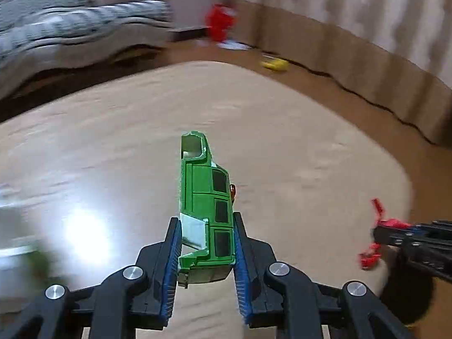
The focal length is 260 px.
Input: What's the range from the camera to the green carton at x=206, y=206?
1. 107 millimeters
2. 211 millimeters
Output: 1
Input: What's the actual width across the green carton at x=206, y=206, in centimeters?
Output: 2.3 centimeters
